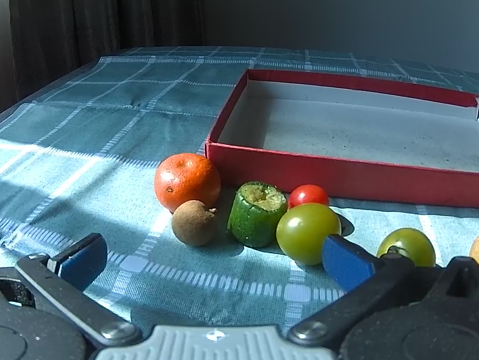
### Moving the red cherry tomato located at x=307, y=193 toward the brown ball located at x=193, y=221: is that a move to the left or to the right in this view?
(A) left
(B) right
(A) left

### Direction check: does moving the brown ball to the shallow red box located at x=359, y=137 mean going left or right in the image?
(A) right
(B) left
(A) right

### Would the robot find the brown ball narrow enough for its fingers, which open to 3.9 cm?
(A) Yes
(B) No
(A) Yes

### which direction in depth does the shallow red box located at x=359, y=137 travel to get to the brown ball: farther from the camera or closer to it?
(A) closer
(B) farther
(A) closer

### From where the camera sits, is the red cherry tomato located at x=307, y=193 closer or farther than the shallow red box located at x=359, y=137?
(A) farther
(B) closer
(B) closer

